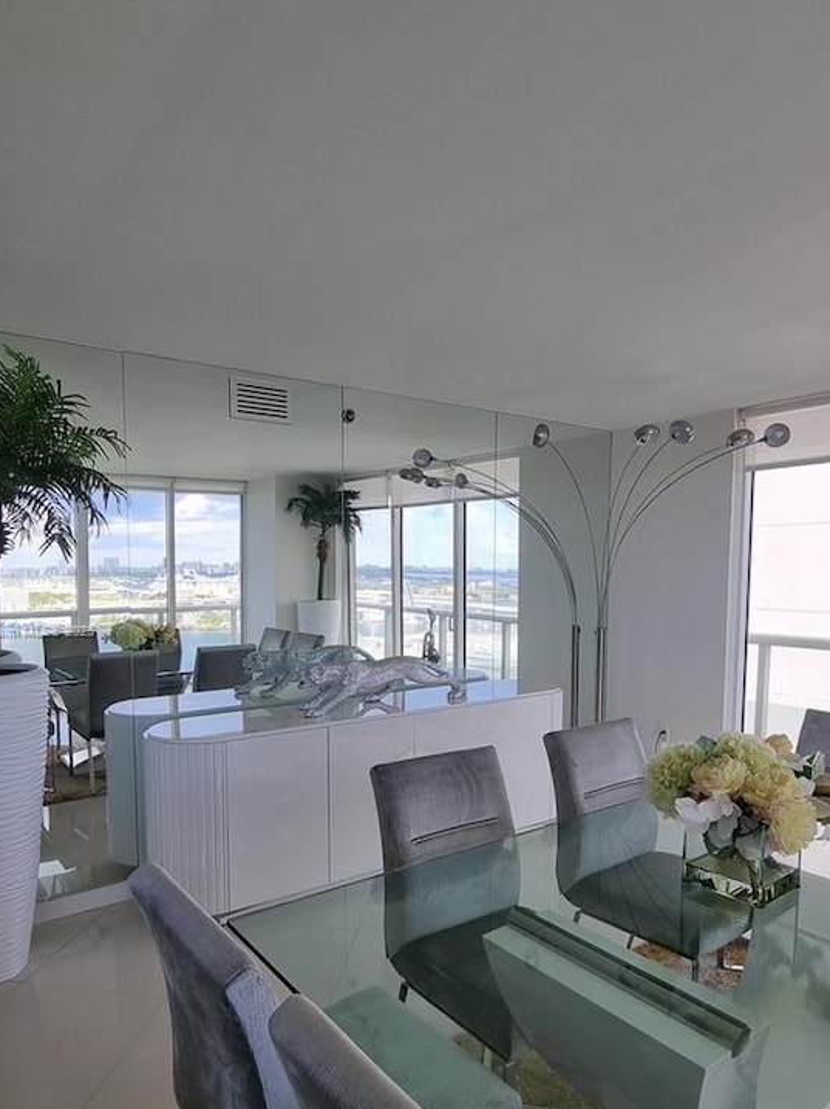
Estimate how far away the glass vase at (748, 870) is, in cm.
222.7
